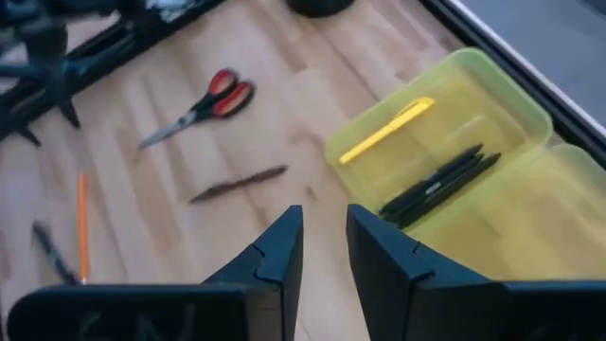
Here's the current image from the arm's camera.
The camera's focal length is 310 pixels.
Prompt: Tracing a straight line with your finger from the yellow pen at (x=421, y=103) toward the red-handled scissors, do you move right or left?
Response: left

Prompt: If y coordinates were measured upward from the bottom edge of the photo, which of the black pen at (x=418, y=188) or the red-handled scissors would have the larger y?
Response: the red-handled scissors

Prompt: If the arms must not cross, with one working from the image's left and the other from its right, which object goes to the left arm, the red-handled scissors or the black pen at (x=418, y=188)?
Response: the red-handled scissors

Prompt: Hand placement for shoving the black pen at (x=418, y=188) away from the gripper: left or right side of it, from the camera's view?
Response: left

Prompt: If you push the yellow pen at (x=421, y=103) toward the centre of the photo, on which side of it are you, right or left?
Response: right

